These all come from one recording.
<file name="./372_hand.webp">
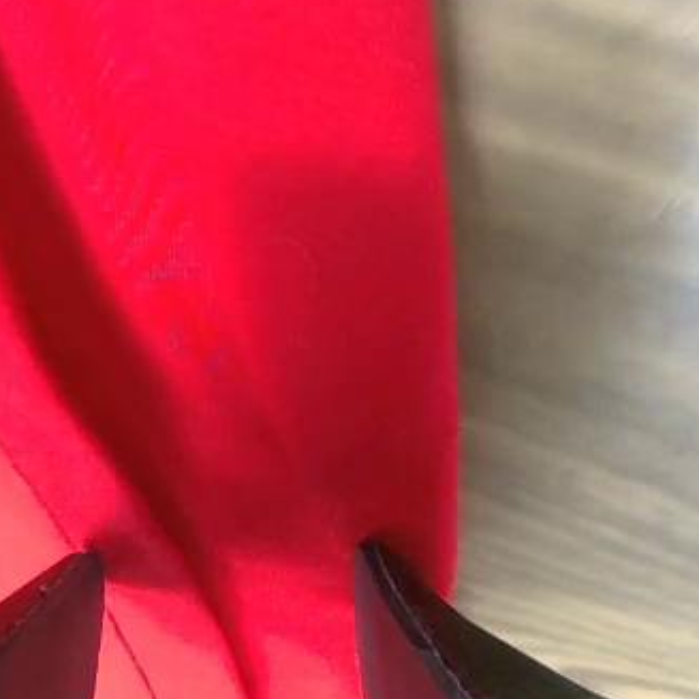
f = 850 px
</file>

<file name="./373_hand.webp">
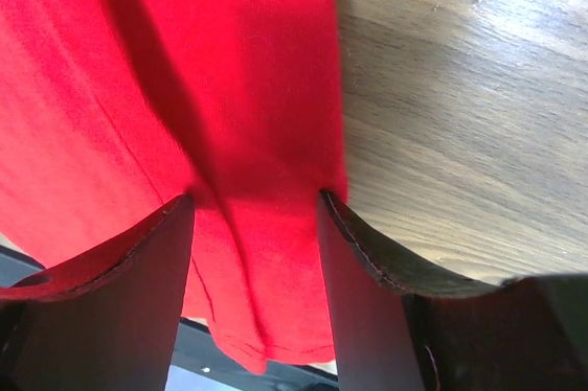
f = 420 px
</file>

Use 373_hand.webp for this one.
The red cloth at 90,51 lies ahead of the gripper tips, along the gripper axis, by 2 cm.
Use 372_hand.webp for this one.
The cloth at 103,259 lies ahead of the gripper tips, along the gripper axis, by 1 cm.
